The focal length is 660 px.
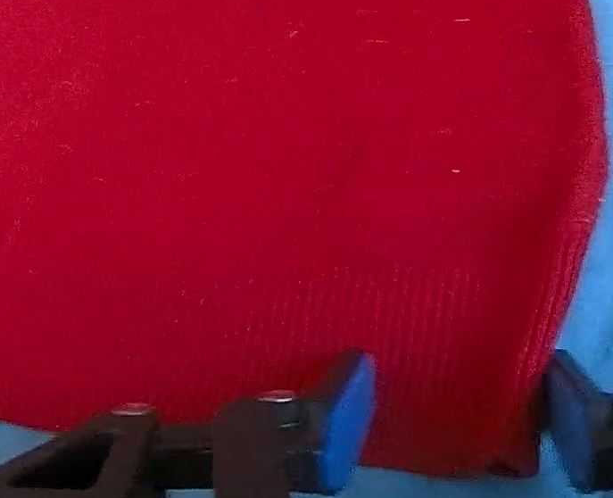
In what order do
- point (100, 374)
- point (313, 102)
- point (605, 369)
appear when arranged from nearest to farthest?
point (605, 369) → point (100, 374) → point (313, 102)

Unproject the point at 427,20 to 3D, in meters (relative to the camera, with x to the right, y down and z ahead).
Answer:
(0.039, -0.078, 0.214)

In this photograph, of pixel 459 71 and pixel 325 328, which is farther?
pixel 459 71

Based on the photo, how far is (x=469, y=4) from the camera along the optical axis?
22.0 cm

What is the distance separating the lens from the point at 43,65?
0.287m

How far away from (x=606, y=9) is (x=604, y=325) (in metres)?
0.124

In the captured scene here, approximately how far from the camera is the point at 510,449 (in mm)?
119

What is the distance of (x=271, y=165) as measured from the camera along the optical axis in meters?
0.189

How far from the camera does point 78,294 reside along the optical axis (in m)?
0.184

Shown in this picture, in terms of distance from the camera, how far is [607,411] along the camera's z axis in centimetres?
8.8

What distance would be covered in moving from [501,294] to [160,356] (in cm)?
8.4

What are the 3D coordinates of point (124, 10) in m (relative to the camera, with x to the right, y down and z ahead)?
(-0.092, -0.112, 0.299)

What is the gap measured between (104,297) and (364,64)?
0.345ft

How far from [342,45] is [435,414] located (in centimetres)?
13.0

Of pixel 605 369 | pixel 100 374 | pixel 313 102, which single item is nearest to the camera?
pixel 605 369

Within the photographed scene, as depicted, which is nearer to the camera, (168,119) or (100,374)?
(100,374)

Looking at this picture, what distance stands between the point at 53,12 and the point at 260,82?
0.181m

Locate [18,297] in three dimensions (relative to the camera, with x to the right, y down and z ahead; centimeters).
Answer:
(-9.1, 1.5, 19.3)

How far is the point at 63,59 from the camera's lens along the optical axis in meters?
0.288

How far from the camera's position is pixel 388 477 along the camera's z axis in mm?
129

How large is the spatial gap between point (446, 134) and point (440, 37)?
0.154ft

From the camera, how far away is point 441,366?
5.40 inches

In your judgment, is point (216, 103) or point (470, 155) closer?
point (470, 155)
